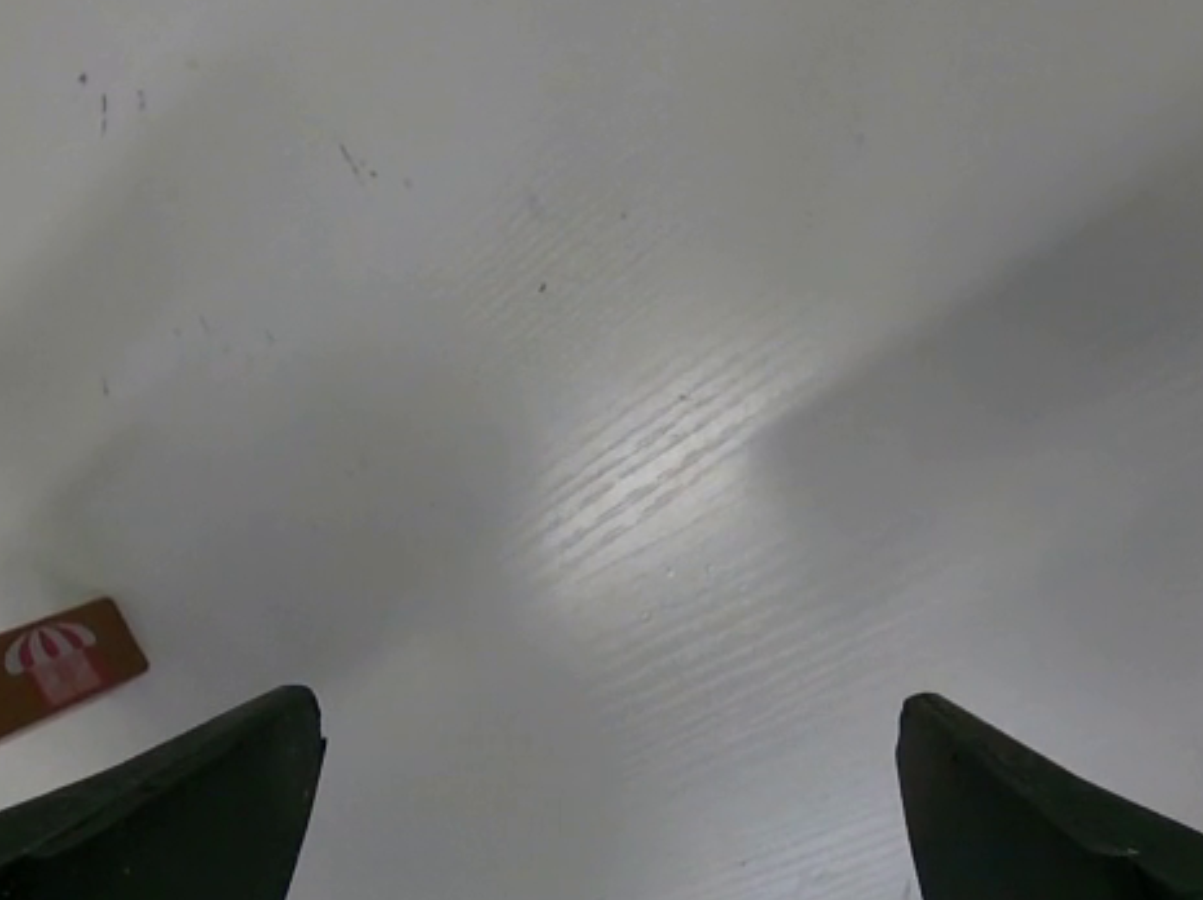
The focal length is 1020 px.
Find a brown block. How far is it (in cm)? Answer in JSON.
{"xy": [37, 668], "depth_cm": 31.4}
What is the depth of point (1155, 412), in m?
0.229
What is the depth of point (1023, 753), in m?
0.115
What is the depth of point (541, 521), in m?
0.286
